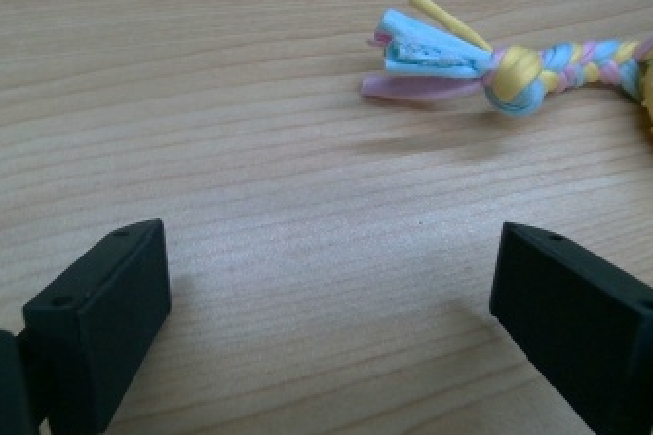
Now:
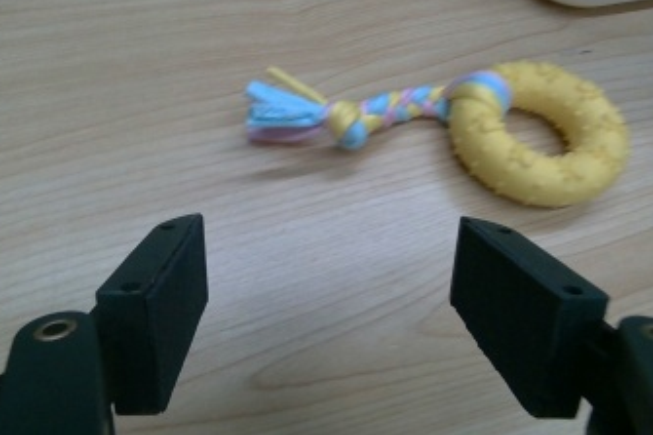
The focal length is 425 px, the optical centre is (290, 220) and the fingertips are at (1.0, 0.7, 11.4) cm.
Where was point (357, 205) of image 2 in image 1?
[519, 197]
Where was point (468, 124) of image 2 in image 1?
out of view
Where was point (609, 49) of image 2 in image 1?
out of view
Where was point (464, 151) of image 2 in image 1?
out of view
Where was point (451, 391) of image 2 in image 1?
out of view
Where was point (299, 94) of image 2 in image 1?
[452, 33]
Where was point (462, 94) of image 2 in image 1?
out of view
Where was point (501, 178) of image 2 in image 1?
out of view
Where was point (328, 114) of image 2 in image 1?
[499, 62]
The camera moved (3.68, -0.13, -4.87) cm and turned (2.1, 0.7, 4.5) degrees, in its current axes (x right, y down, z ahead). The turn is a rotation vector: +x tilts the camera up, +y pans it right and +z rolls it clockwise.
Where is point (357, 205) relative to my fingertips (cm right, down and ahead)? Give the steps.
In image 1: (519, 197)
Lens distortion: small
Corrected for the turn = (519, 197) rotated by (-2.1, -0.7, -4.5) degrees = (510, 195)
Disparity in x = 510 - 357 = 153 px
Pixels from centre = 510 - 290 = 220 px
Depth = (focal length · move right - pixels from centre · move ahead) / disparity = (425 · 3.68 - 220 · (-4.87)) / 153 = (1564 - (-1071.4)) / 153 = 2635.4 / 153 = 17.2 cm
Right of the camera = (x - centre x) · depth / focal length = (357 - 290) · 17.2 / 425 = 2.7 cm
Down from the camera = (y - centre y) · depth / focal length = (205 - 220) · 17.2 / 425 = -0.6 cm
From the fingertips = (right, down, depth) - fingertips = (2.7, -0.6, 17.2) - (1.0, 0.7, 11.4) = (1.7, -1.3, 5.8) cm
Would closing now pinch that exact spot? no
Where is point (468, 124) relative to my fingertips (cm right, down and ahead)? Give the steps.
In image 1: out of view, so can't triangulate
Depth by eye ≈ 16.7 cm
Right of the camera = (x - centre x) · depth / focal length = (468 - 290) · 16.7 / 425 = 7.0 cm
Down from the camera = (y - centre y) · depth / focal length = (124 - 220) · 16.7 / 425 = -3.8 cm
From the fingertips = (right, down, depth) - fingertips = (7.0, -3.8, 16.7) - (1.0, 0.7, 11.4) = (6.0, -4.5, 5.3) cm
Would closing now pinch that exact spot? no
